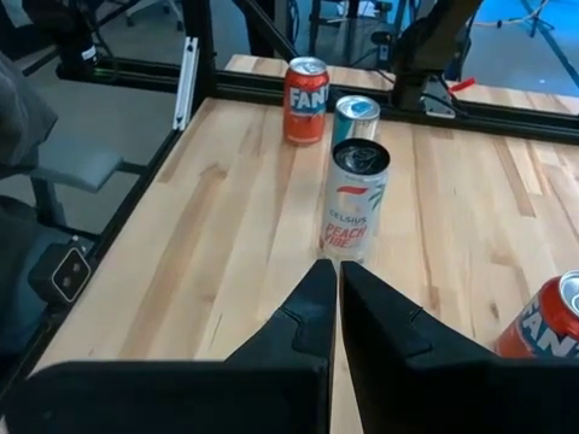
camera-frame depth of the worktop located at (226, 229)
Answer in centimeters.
Around 49.7 cm.
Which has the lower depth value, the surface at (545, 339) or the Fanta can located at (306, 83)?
The nearer one is the surface at (545, 339).
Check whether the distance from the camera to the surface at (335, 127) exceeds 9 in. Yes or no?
Yes
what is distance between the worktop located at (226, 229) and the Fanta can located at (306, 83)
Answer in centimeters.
Straight line: 23.5 cm.
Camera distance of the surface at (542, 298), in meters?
The camera is 0.314 m from the surface at (542, 298).
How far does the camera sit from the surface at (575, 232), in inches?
20.2 in, roughly.
